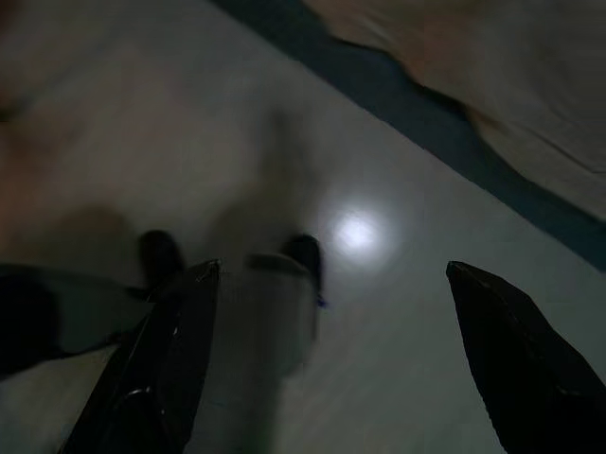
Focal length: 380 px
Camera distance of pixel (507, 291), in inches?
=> Around 3in.
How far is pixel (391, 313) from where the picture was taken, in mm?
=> Around 619mm.
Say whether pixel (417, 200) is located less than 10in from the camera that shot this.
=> No.
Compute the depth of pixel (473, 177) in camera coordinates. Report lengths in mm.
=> Around 574mm.
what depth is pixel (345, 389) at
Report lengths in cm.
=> Around 64cm.
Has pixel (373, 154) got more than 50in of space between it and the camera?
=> No.
